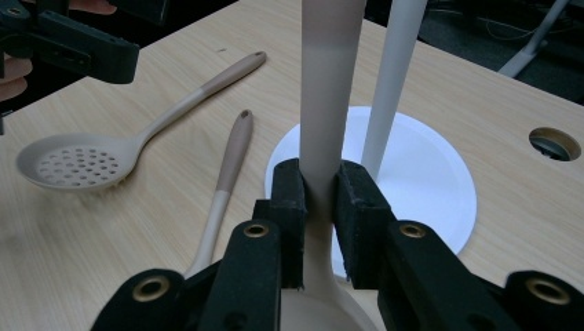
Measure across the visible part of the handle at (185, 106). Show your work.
Real size ≈ 21.5 cm
Edges: (137, 139), (265, 52)
Size in pixels = √((265 − 137)² + (139 − 52)²) = 155 px
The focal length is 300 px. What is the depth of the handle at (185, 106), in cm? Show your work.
Distance from the camera = focal length × real size / size in pixels = 300 × 21.5 / 155 = 41.6 cm
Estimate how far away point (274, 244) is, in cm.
6.5
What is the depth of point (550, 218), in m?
0.282
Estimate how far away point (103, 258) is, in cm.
28.2
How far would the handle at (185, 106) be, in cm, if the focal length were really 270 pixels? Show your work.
Distance from the camera = focal length × real size / size in pixels = 270 × 21.5 / 155 = 37.5 cm
